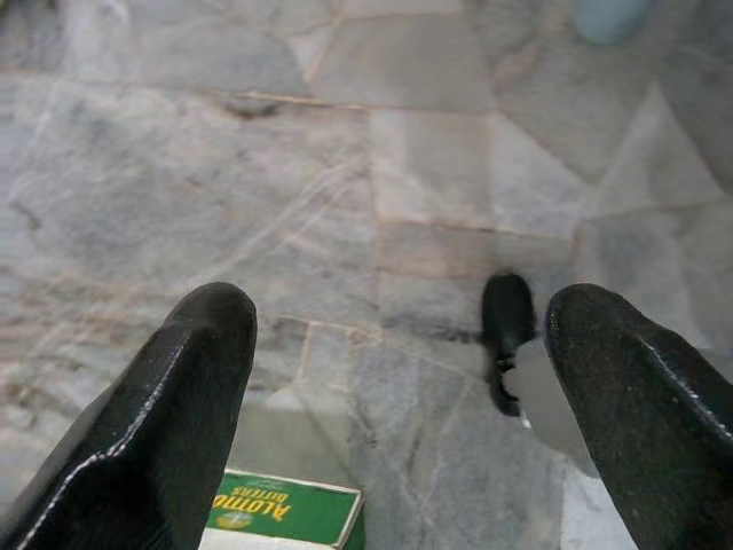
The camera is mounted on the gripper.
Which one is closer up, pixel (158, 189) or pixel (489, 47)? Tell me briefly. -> The closer one is pixel (489, 47).
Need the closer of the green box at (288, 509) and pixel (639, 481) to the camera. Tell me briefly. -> Pixel (639, 481) is closer.
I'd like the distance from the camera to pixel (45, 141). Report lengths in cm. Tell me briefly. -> That's 77.8 cm.
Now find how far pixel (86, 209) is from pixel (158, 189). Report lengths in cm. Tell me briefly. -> ~13.8 cm
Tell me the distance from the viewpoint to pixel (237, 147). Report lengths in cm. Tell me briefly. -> Close to 71.5 cm.
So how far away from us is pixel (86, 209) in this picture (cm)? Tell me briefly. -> Roughly 76.9 cm.
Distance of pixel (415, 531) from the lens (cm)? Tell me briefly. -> Pixel (415, 531) sits about 70.1 cm away.
